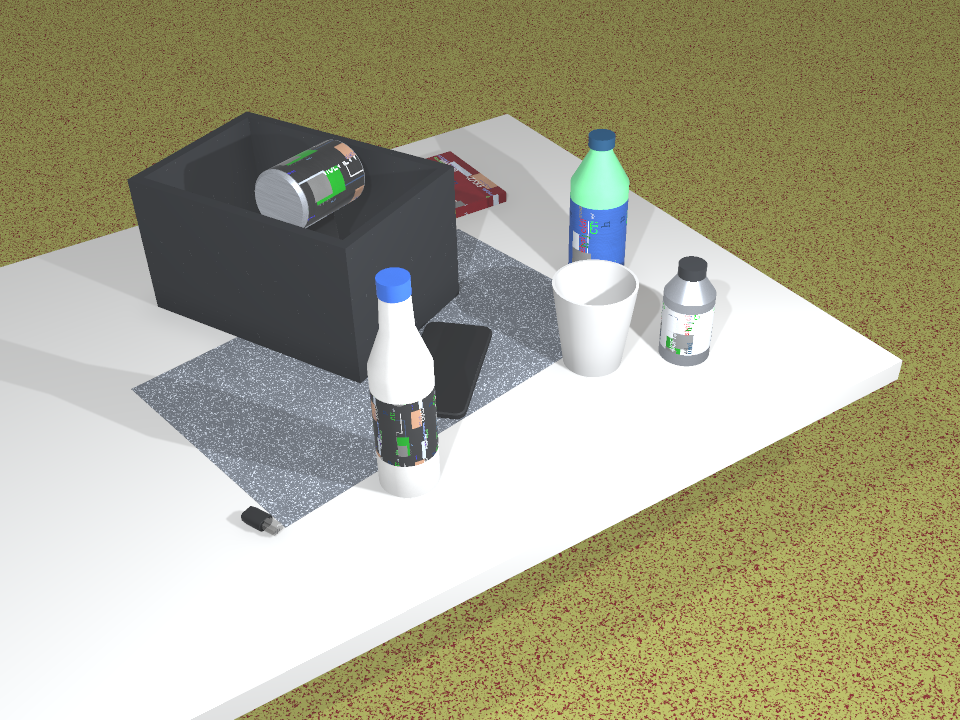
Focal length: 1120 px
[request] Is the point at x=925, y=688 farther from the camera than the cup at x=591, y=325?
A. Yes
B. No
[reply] A
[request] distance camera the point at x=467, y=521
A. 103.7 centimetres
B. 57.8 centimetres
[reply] A
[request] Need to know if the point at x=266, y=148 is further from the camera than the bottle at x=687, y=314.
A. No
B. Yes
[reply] B
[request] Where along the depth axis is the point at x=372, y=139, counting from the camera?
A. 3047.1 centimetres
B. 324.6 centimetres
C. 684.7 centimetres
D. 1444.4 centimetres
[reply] B
